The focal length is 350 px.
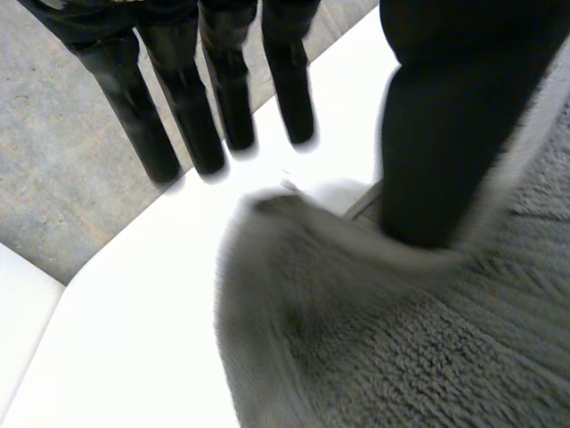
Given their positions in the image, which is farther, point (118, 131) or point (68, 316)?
point (118, 131)

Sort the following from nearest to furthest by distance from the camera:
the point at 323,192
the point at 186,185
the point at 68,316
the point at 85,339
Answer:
1. the point at 323,192
2. the point at 85,339
3. the point at 68,316
4. the point at 186,185

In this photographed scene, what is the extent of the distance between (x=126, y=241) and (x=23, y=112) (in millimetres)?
208

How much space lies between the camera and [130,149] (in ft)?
1.635

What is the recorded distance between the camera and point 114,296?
331 mm

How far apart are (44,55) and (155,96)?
0.440 ft

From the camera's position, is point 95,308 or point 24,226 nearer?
point 95,308

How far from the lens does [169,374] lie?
186 mm

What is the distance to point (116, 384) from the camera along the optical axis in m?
0.213

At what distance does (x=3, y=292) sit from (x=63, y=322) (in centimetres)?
9.7

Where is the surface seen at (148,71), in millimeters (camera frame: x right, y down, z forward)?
(-187, -197, 472)

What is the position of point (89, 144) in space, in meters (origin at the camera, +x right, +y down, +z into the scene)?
(-0.271, -0.101, 0.479)

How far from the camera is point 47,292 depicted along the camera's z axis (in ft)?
1.526

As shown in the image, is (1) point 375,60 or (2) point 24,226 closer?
(1) point 375,60

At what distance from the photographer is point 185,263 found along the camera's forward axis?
0.919ft

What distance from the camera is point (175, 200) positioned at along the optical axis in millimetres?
447

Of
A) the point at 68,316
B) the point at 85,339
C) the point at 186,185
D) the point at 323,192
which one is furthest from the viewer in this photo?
the point at 186,185

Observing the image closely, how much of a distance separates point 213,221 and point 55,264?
0.347 metres

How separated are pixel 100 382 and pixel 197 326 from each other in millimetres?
87

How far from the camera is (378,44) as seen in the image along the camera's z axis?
1.275 ft

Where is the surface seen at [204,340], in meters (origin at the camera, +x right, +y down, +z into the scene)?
(-0.044, 0.067, 0.189)

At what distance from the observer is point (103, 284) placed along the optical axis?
38.2 centimetres

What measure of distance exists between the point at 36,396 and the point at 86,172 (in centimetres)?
30.4
